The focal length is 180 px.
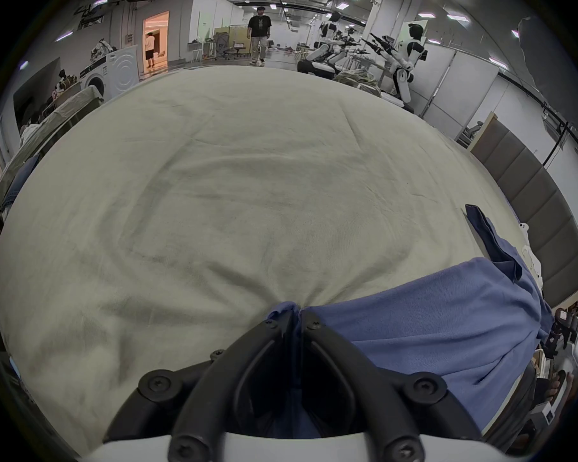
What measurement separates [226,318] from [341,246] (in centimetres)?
9.6

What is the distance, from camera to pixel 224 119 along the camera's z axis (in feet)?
0.687

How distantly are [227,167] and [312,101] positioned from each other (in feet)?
0.940

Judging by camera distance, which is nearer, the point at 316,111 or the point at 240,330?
the point at 240,330

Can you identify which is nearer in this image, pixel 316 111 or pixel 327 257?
pixel 327 257

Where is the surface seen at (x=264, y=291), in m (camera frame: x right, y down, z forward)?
(-0.015, 0.037, 0.108)

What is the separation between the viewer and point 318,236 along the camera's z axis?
0.135 metres

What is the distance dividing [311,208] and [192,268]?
100 millimetres

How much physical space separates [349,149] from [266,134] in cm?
10.7

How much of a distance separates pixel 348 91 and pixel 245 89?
0.409m

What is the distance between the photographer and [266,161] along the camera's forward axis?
0.531ft

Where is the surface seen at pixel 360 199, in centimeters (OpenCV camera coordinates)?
(6.9, -3.1, 16.4)

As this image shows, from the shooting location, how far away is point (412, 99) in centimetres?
238.6

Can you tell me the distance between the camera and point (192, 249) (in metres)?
0.108

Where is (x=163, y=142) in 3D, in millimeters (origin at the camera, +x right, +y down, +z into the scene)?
(-148, -104, 165)

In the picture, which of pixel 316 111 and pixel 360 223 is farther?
pixel 316 111

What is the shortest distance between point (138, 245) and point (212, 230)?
5.8 cm

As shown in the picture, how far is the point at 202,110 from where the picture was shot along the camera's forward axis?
0.731ft

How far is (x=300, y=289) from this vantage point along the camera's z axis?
0.115 metres

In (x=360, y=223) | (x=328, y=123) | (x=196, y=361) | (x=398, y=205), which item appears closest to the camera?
(x=196, y=361)

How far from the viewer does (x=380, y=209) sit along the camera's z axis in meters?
0.163

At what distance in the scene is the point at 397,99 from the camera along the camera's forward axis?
1670 millimetres

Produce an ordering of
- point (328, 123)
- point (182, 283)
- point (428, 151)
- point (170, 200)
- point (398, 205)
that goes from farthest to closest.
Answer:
1. point (428, 151)
2. point (328, 123)
3. point (398, 205)
4. point (170, 200)
5. point (182, 283)
